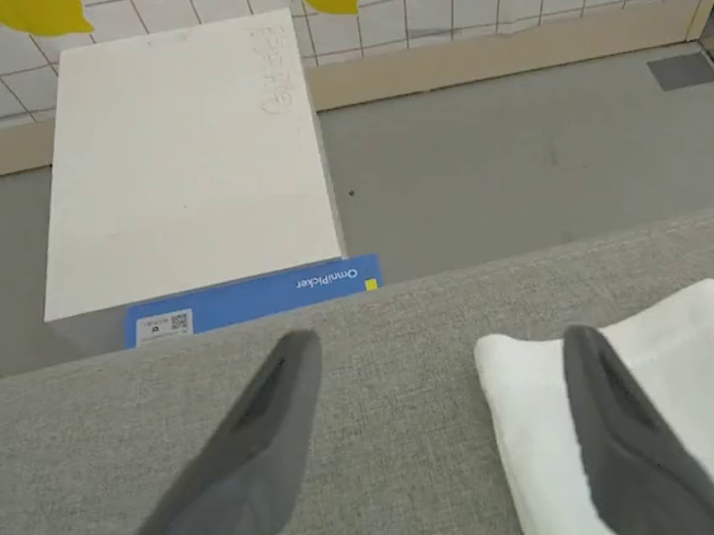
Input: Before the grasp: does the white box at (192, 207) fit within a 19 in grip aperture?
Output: Yep.
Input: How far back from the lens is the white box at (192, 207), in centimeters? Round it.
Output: 50 cm.
